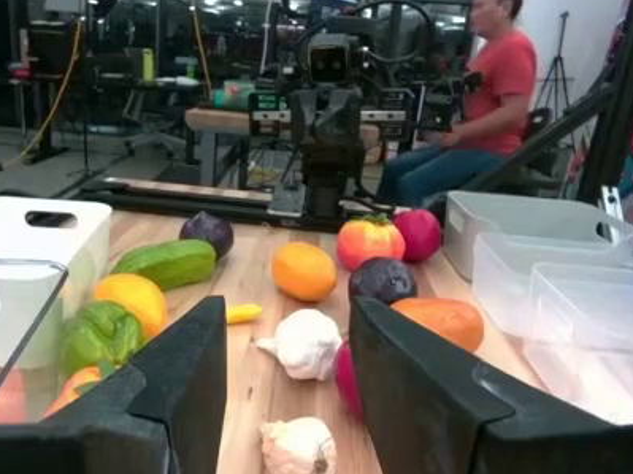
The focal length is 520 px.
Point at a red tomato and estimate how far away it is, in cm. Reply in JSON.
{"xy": [372, 238], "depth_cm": 59.0}
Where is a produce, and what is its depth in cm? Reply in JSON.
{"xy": [297, 443], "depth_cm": 29.7}
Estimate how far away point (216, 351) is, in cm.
8.6
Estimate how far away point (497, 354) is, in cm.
46.4
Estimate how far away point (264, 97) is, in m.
0.623
